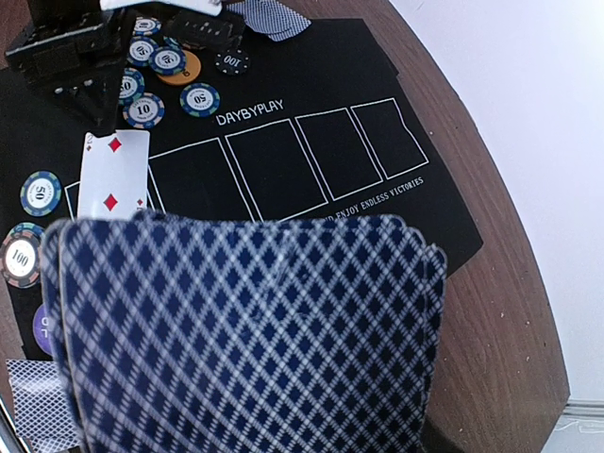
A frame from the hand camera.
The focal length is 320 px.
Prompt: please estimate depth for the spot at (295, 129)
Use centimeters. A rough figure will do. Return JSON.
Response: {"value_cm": 32}

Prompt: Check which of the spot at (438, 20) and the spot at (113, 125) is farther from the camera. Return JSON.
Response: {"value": "spot at (438, 20)"}

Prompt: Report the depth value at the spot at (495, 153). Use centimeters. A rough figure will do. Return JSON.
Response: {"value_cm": 47}

